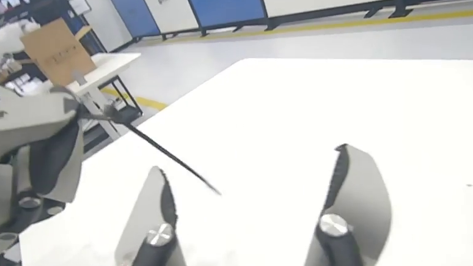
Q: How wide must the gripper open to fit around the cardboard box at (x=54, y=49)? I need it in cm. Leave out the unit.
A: 23.3
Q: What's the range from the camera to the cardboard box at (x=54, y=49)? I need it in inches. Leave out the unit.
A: 53.0
